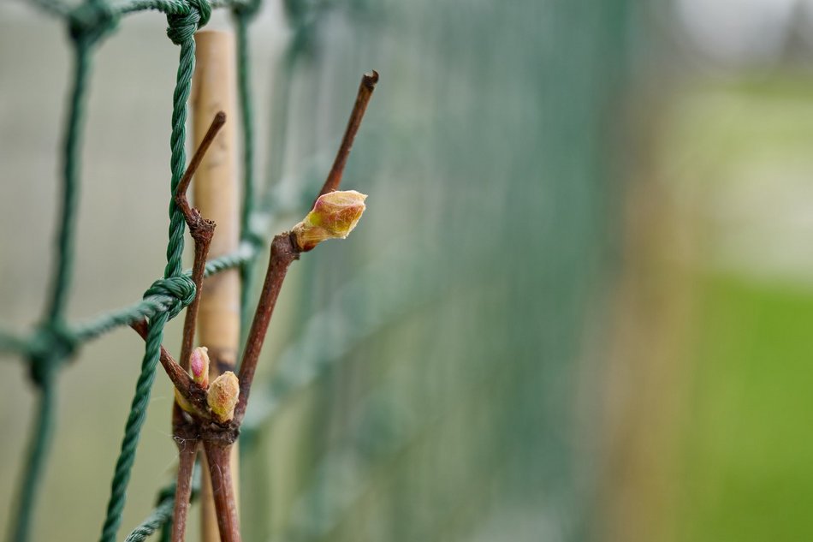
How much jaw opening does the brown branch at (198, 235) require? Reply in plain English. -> The brown branch at (198, 235) is roughly 0.4 centimetres across.
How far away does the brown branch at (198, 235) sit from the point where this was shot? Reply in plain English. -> The brown branch at (198, 235) lies at roughly 20.2 centimetres from the camera.
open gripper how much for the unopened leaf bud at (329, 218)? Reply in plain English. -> The estimated width of the unopened leaf bud at (329, 218) is 0.8 centimetres.
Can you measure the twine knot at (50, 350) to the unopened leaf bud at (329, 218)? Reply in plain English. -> The unopened leaf bud at (329, 218) lies at a distance from the twine knot at (50, 350) of about 5.0 centimetres.
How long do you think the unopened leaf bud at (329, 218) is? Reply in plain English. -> A ruler laid along the unopened leaf bud at (329, 218) would read about 1.4 centimetres.
